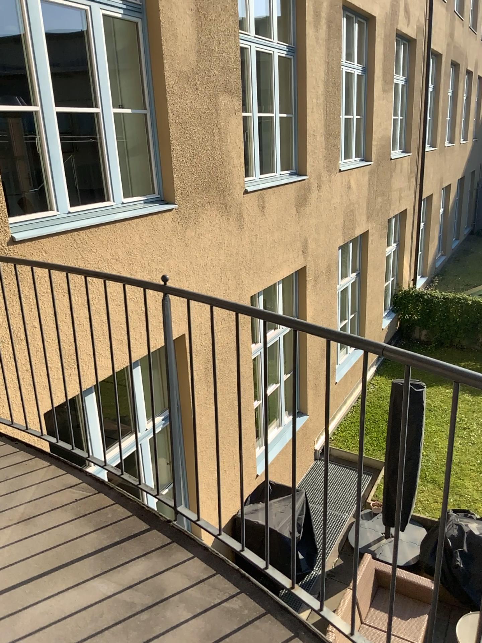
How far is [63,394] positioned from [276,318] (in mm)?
2881

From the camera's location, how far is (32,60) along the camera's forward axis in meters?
3.74

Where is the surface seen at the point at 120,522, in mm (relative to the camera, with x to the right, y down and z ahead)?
(-516, 861, 2268)

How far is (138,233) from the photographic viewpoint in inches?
181

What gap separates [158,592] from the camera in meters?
1.90

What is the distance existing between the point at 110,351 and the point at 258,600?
2581 millimetres

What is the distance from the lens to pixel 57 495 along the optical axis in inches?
96.8

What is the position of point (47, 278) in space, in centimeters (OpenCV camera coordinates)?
(-137, -29, 377)

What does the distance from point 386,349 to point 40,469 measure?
2.04 metres

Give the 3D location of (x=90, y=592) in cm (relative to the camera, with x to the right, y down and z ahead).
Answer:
(-55, 98, 192)

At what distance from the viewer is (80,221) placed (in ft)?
13.7

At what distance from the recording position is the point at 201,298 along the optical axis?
5.76ft

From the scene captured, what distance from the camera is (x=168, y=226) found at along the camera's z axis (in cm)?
471

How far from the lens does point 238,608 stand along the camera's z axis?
1822mm

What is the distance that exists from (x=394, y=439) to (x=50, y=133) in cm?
353

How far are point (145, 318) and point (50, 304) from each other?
2.58 ft

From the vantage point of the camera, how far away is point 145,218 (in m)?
4.64
